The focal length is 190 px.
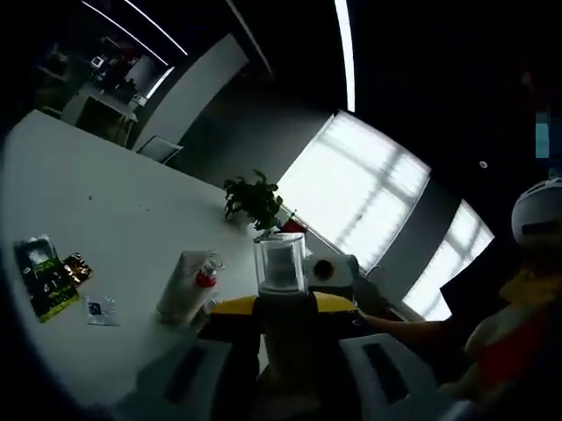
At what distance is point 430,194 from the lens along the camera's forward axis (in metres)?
2.051

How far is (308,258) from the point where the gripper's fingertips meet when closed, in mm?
129

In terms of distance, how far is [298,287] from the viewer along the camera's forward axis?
10.0 cm

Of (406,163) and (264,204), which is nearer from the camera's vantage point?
(264,204)

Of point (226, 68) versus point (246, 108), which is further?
point (246, 108)

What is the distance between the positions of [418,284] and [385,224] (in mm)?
1019

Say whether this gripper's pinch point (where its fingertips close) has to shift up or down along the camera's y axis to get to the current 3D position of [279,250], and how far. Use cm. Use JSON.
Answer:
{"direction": "up", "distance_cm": 2.8}

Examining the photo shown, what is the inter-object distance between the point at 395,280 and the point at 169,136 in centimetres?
396.3

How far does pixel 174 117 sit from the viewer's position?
7.276 feet

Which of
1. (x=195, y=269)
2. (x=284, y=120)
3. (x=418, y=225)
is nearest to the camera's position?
(x=195, y=269)

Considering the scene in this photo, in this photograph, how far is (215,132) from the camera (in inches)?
121.86

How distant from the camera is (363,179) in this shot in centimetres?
244.0

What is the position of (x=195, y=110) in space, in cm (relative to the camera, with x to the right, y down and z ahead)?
(-144.9, -160.2, 244.3)

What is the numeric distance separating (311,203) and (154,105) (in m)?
2.812

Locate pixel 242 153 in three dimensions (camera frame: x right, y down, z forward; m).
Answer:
(-0.691, -0.932, 2.897)

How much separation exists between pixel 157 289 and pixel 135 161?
79.0 centimetres

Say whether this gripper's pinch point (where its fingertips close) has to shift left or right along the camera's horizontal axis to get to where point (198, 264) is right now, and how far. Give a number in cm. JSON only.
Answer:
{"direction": "left", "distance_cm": 13.3}

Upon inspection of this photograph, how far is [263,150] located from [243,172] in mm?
471

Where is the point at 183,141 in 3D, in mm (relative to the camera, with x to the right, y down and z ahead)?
(-2101, -1420, 3269)

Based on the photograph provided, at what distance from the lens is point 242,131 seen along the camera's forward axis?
9.703 feet

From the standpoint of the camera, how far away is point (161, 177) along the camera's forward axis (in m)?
0.846

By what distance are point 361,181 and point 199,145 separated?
292.3cm

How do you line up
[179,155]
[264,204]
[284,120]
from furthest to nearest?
[179,155] → [284,120] → [264,204]

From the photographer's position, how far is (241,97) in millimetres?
3101

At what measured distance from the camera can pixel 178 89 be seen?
6.361ft

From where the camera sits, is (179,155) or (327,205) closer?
(327,205)

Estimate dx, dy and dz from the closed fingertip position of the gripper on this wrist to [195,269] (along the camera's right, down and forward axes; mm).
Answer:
(-139, 45, 135)
